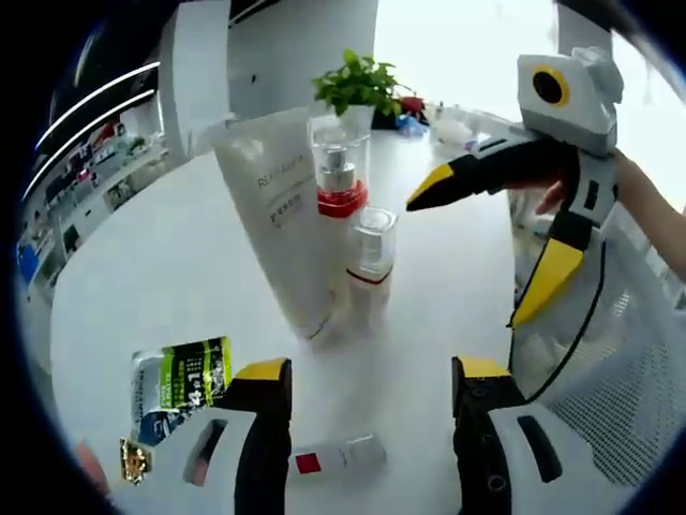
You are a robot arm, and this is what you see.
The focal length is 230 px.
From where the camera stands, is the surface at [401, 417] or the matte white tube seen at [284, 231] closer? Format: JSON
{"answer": "matte white tube seen at [284, 231]"}

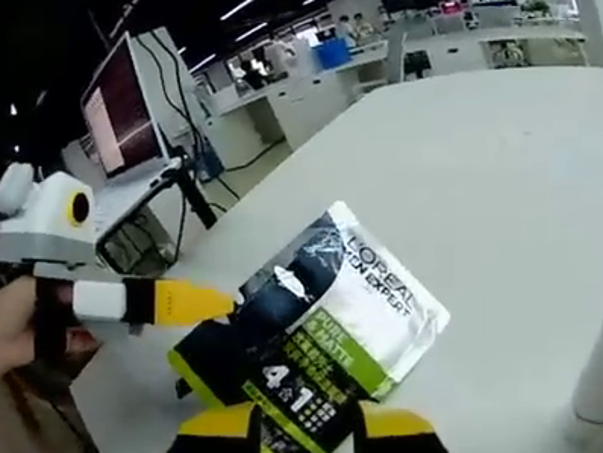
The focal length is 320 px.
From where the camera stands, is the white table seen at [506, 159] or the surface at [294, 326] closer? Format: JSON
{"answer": "surface at [294, 326]"}

